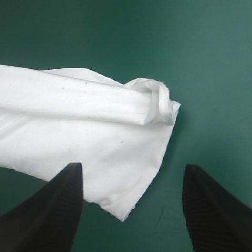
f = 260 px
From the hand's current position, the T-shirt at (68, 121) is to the left.
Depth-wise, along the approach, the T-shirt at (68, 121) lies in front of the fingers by 19.2 centimeters.
